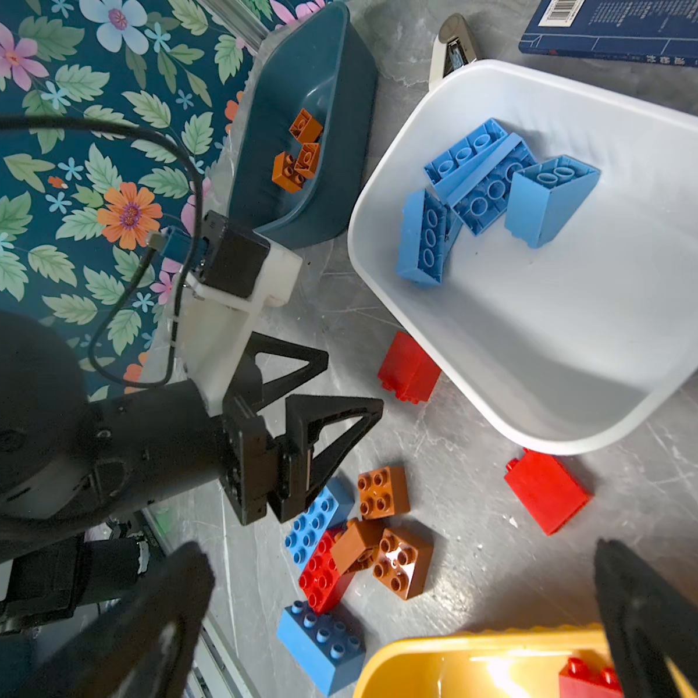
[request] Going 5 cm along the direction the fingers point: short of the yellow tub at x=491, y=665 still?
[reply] Yes.
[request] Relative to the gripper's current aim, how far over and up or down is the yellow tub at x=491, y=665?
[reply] Right by 5.6 cm and down by 18.2 cm.
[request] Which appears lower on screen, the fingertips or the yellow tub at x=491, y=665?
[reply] The yellow tub at x=491, y=665.
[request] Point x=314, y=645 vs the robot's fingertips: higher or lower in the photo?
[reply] Lower.
